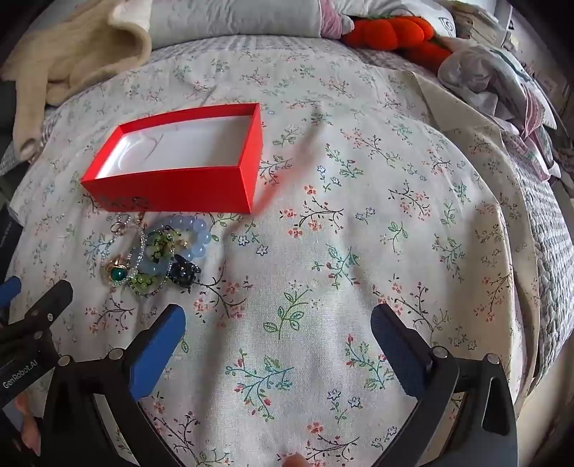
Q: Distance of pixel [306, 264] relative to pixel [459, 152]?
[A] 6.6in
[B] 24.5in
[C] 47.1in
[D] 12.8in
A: [D] 12.8in
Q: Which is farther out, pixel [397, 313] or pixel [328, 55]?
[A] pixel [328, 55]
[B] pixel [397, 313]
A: [A] pixel [328, 55]
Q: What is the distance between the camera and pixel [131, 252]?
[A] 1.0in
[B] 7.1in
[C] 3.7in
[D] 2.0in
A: [B] 7.1in
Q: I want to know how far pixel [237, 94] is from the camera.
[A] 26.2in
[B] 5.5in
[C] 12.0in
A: [C] 12.0in
